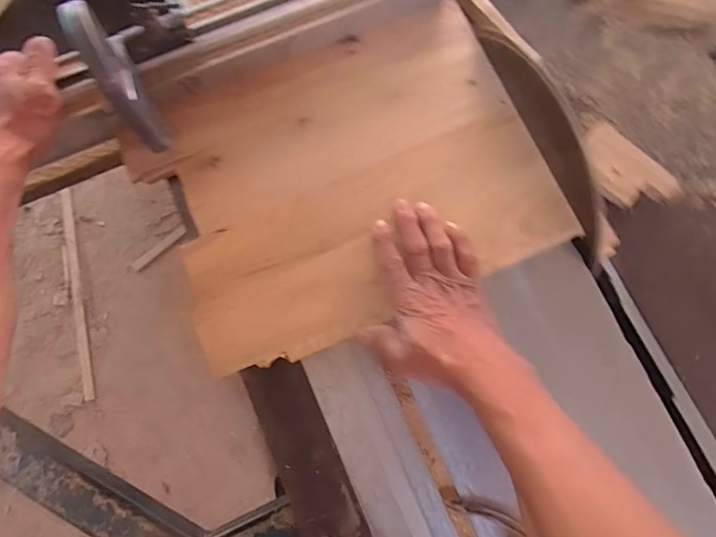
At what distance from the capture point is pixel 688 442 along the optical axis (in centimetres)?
44.5

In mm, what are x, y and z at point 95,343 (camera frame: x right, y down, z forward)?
(-761, 217, 1280)

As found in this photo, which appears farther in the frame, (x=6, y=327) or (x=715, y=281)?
(x=715, y=281)

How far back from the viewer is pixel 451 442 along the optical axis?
439 millimetres

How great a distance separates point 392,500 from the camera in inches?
16.77

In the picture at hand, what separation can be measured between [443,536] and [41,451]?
418mm

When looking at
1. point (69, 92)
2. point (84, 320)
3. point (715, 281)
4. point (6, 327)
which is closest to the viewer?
point (6, 327)

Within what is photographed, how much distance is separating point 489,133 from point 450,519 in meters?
0.376

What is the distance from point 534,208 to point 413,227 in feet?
0.427

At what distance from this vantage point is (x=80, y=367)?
4.128 feet

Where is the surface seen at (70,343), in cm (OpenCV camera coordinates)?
(-83.6, 21.8, 128.5)

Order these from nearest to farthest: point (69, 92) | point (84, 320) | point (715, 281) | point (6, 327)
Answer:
point (6, 327)
point (69, 92)
point (715, 281)
point (84, 320)

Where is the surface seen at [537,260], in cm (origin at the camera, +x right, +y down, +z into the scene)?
(18.4, -0.9, 46.2)

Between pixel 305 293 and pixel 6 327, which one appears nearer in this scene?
pixel 6 327

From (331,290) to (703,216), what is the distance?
39.8 centimetres

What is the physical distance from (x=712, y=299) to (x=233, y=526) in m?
0.538

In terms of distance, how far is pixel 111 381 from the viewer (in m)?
1.265

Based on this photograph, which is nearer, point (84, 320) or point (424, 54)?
point (424, 54)

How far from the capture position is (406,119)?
1.504 ft

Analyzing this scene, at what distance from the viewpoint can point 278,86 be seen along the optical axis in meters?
0.472

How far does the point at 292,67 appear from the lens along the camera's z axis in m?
0.474

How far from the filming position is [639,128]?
1.615 feet

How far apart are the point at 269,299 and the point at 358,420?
0.476 ft
